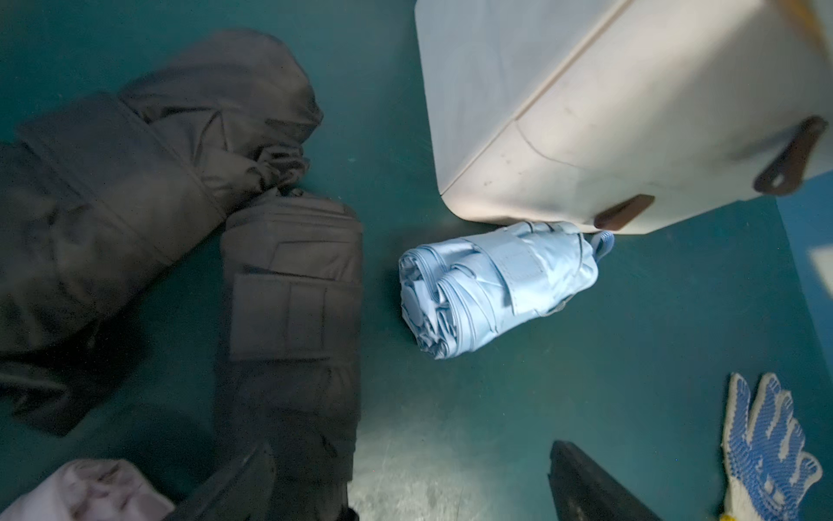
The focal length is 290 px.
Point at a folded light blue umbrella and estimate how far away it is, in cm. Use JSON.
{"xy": [491, 288], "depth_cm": 15.2}
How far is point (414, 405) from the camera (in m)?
0.169
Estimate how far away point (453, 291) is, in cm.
14.5
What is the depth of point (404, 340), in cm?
17.5
